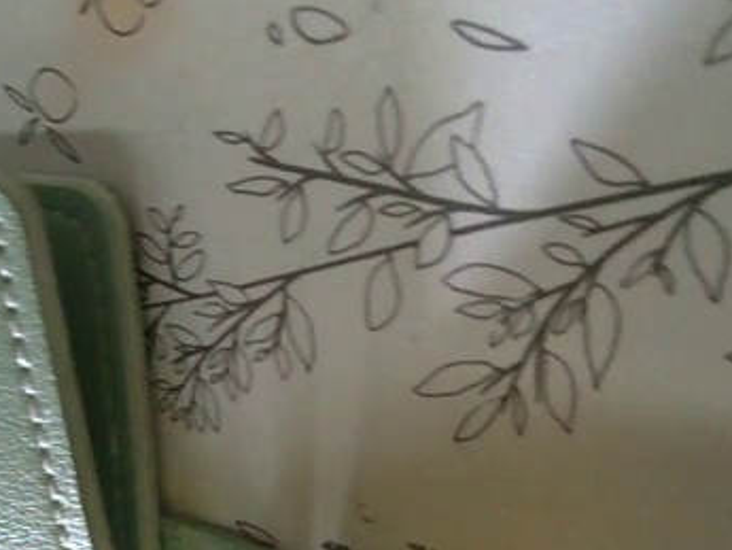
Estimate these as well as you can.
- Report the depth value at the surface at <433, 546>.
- I'd estimate 83 millimeters.
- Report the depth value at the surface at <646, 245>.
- I'd estimate 66 millimeters.
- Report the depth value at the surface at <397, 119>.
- I'd estimate 70 millimeters.
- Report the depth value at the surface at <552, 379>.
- I'd estimate 73 millimeters.
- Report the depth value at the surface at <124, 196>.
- I'd estimate 84 millimeters.
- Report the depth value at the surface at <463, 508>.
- I'd estimate 80 millimeters.
